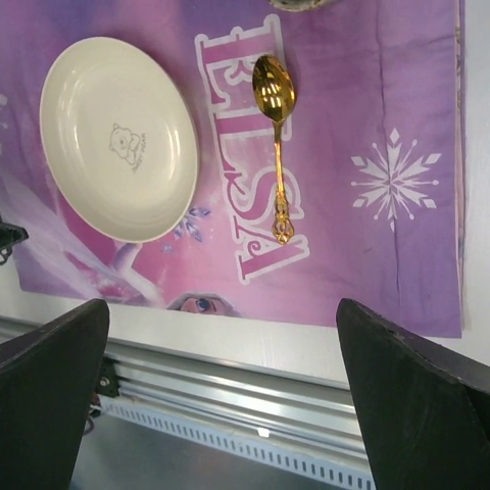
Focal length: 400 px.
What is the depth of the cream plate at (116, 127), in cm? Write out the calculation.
Physical span ≈ 19.8 cm
Opposite edges: (71, 45), (166, 233)
Span in pixels = √((166 − 71)² + (233 − 45)²) = 211 px
Depth = focal length × physical span / span in pixels = 400 × 19.8 / 211 = 37.5 cm
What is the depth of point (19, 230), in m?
0.427
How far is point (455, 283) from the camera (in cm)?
32.1
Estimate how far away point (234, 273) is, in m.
0.418
